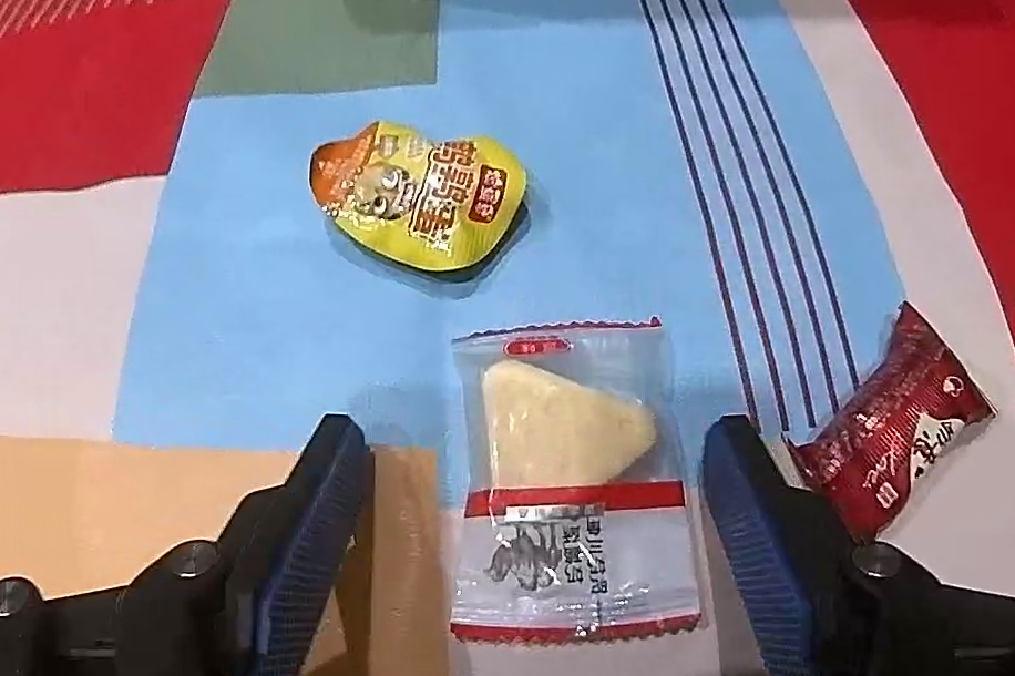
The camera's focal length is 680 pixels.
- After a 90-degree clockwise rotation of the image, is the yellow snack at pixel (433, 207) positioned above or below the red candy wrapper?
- Above
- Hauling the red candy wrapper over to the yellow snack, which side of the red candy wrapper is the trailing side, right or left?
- Right
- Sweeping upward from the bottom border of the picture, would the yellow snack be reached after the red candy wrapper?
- Yes
